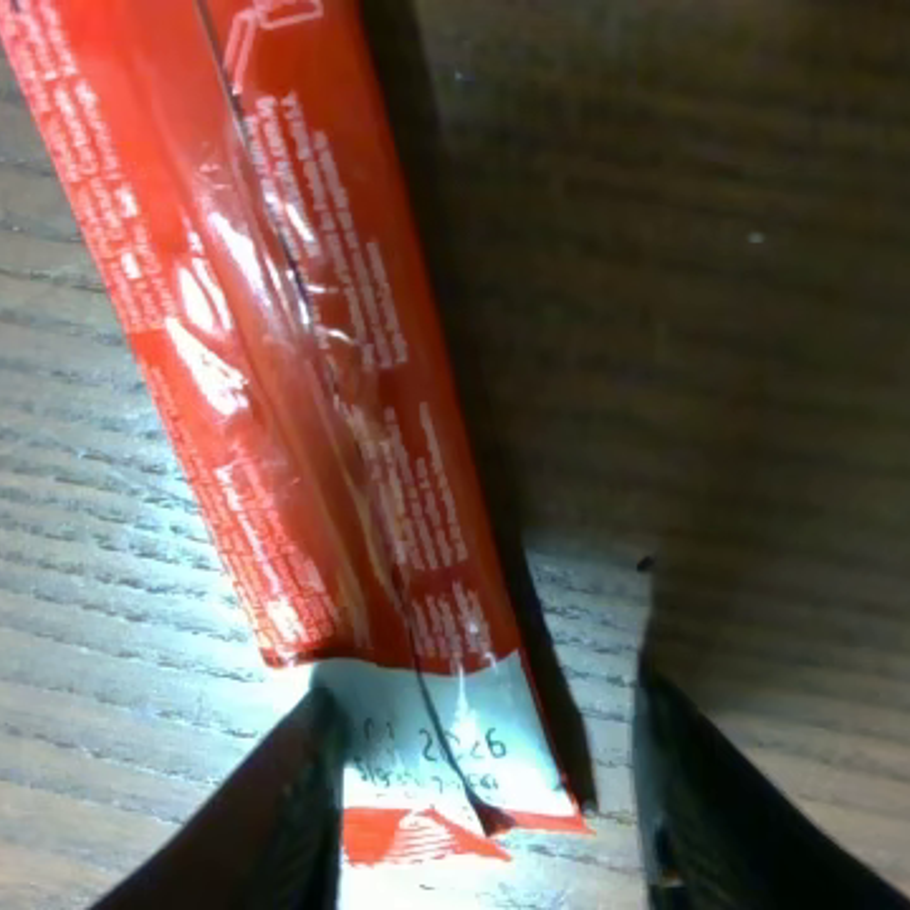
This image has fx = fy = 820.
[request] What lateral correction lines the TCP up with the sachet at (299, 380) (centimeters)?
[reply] 1.6 cm to the left
